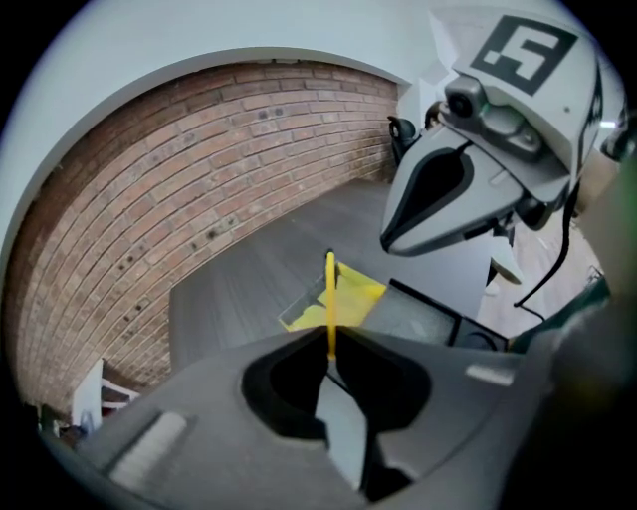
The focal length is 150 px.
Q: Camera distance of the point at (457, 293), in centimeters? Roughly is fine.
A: 29 centimeters.
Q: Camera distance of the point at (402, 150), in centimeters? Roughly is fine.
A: 71 centimeters.
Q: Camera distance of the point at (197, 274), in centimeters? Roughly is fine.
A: 50 centimeters.
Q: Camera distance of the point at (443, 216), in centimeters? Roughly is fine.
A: 8 centimeters.
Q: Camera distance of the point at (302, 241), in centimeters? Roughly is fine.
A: 53 centimeters.
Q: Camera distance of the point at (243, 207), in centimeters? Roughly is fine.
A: 57 centimeters.
